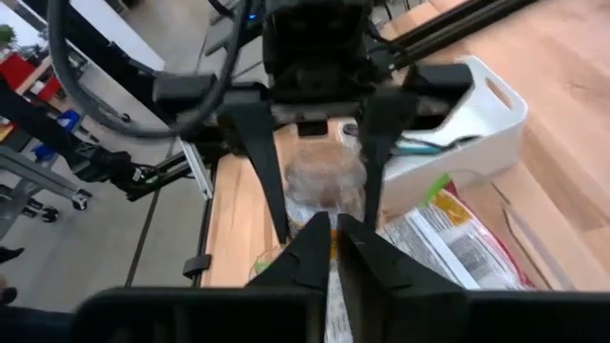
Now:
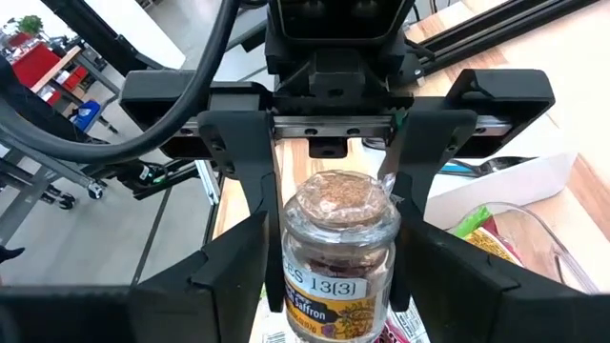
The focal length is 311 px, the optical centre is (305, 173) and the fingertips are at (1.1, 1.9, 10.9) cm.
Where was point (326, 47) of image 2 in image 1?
[308, 52]
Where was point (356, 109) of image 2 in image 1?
[333, 97]
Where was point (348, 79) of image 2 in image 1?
[325, 76]
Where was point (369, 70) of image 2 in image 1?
[341, 68]
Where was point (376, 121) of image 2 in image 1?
[348, 105]
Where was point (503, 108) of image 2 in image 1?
[440, 91]
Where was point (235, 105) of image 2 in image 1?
[243, 99]
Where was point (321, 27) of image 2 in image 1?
[304, 38]
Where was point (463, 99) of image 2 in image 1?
[412, 86]
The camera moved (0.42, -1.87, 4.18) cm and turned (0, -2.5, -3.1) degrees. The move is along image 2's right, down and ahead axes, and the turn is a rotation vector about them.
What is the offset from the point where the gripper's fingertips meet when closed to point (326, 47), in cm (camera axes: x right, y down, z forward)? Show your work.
Match in image 1: (308, 52)
Lens distortion: small
Corrected for the turn = (308, 52) rotated by (0, 2.5, 3.1) degrees = (328, 52)
Disparity in y = 52 - 47 = 5 px, too small to triangulate
Depth by eye ≈ 13.2 cm
Right of the camera = (x - centre x) × depth / focal length = (326 - 305) × 13.2 / 311 = 0.9 cm
Down from the camera = (y - centre y) × depth / focal length = (47 - 173) × 13.2 / 311 = -5.3 cm
Offset = (right, down, depth) - fingertips = (0.9, -5.3, 13.2) - (1.1, 1.9, 10.9) = (-0.2, -7.2, 2.3) cm
Between the fingers? no
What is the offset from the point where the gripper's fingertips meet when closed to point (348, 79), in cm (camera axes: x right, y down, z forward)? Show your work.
Match in image 1: (325, 76)
Lens distortion: small
Corrected for the turn = (325, 76) rotated by (0, 2.5, 3.1) degrees = (344, 77)
Disparity in x = 344 - 348 = -4 px, too small to triangulate
Depth by eye ≈ 12.4 cm
Right of the camera = (x - centre x) × depth / focal length = (348 - 305) × 12.4 / 311 = 1.7 cm
Down from the camera = (y - centre y) × depth / focal length = (79 - 173) × 12.4 / 311 = -3.7 cm
Offset = (right, down, depth) - fingertips = (1.7, -3.7, 12.4) - (1.1, 1.9, 10.9) = (0.6, -5.6, 1.5) cm
Between the fingers? no
